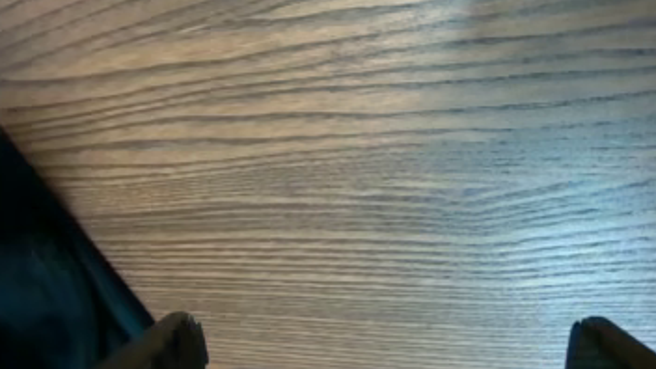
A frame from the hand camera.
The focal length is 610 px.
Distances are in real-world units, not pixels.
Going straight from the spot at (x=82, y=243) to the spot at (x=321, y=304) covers 124 mm.
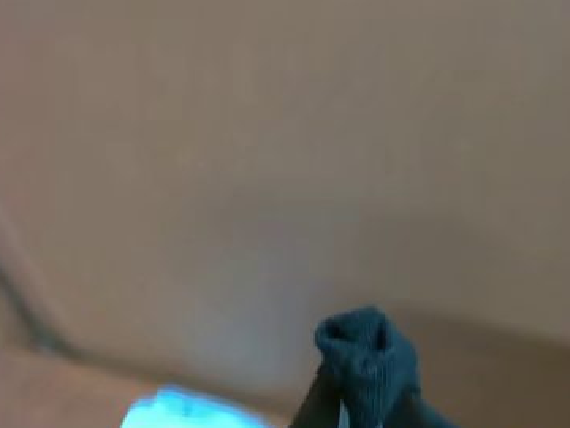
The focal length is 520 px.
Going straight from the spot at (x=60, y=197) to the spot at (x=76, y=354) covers 317 mm.
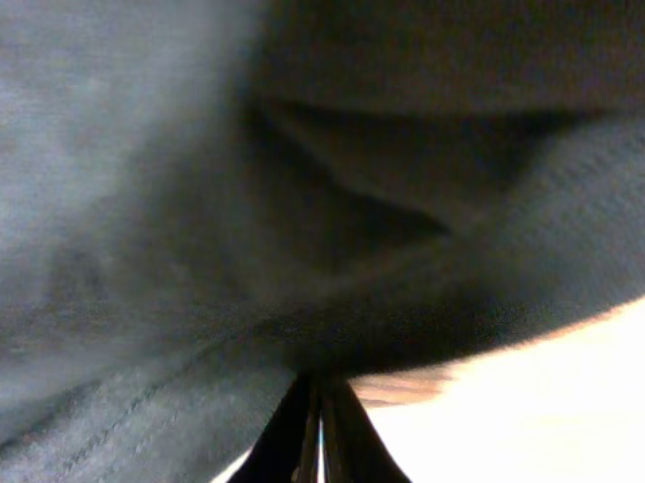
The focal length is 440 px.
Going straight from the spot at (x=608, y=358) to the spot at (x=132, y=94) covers 127 mm.
